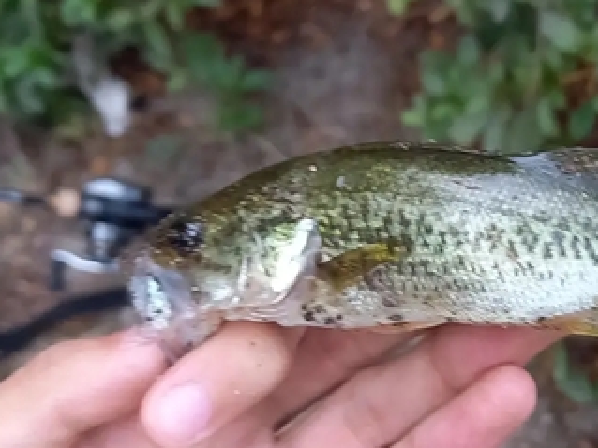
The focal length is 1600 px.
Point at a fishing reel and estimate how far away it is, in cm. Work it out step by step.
Pixel: (104, 225)
Endpoints: (51, 287), (139, 186)
Span in pixels = sqrt((139 - 51)^2 + (287 - 186)^2) = 134 px
Actual span: about 9.3 cm
Distance = focal length * actual span / span in pixels = 1600 * 9.3 / 134 = 111.0 cm
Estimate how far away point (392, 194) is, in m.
0.74
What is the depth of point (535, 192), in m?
0.76
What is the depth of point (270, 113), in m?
1.22
